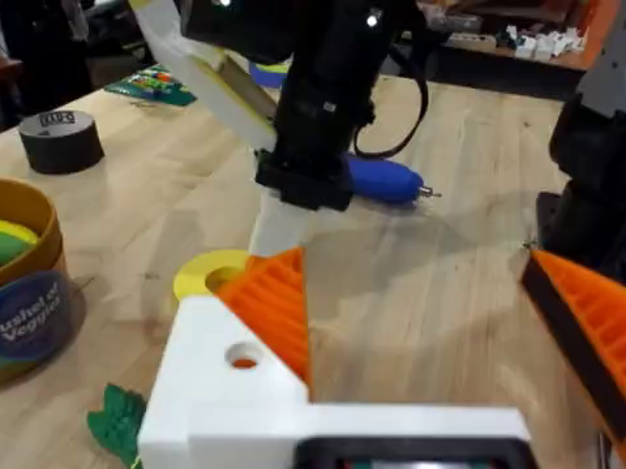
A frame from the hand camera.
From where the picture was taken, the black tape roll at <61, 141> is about 0.546 metres away.
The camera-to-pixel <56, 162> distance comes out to 0.556 metres.
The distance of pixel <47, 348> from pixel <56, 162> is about 0.300 metres.
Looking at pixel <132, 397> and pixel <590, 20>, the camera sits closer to pixel <132, 397>.
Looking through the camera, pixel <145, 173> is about 0.578 metres away.
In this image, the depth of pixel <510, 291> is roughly 0.435 metres.
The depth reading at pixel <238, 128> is 0.302 metres.
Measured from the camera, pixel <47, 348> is 0.335 metres away.
